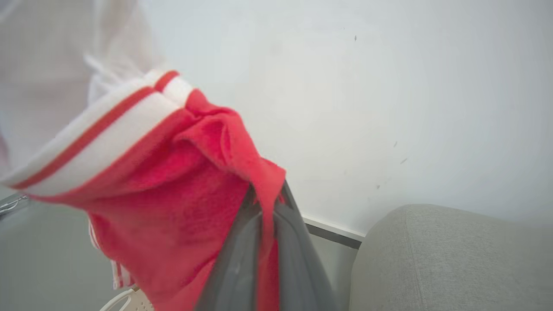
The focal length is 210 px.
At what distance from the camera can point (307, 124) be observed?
0.549 meters

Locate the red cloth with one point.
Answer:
(181,185)

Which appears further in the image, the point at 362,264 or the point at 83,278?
the point at 83,278

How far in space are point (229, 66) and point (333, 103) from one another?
0.291m

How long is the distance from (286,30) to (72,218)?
2.986ft

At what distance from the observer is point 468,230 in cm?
33.0

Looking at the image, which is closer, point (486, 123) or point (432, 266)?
point (432, 266)

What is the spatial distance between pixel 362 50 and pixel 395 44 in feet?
0.199

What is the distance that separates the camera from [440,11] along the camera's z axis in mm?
357

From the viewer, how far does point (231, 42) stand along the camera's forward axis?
521mm

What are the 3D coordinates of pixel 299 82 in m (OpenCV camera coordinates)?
(0.052, -0.219, 0.509)

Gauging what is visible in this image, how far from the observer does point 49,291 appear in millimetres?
511

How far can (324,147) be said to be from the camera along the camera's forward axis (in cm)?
56.3

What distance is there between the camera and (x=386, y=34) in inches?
15.91

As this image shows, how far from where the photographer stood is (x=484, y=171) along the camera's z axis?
0.450m

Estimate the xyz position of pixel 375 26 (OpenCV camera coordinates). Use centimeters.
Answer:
(19.3, -28.7, 40.4)

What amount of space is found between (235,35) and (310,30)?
7.37 inches

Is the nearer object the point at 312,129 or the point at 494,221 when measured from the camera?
the point at 494,221
